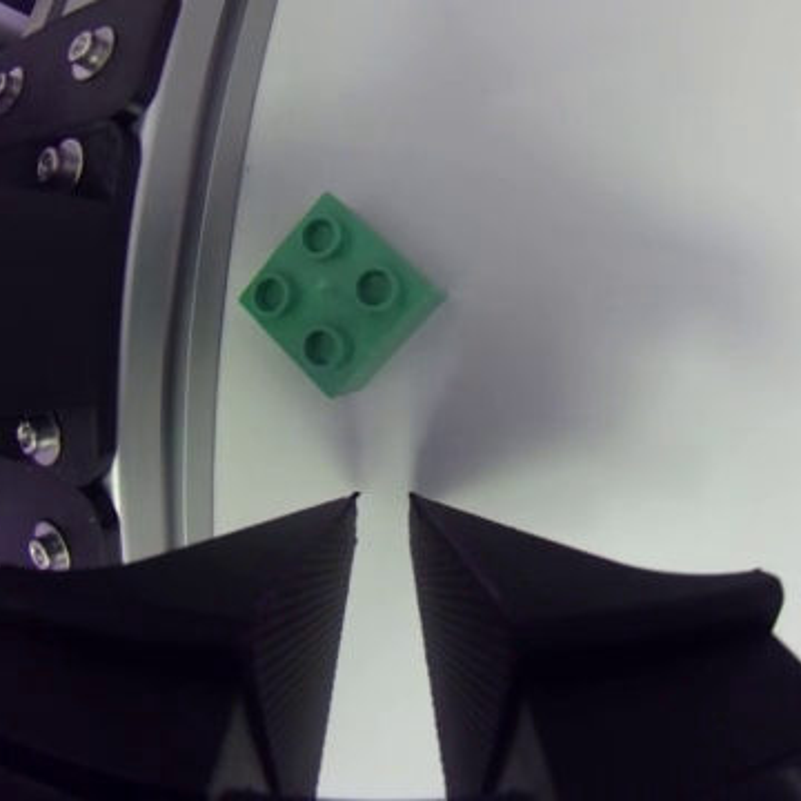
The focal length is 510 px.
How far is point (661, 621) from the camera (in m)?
0.04
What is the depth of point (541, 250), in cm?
10.9
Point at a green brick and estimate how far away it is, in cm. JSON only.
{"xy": [339, 292], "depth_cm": 10.3}
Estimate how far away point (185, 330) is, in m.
0.12
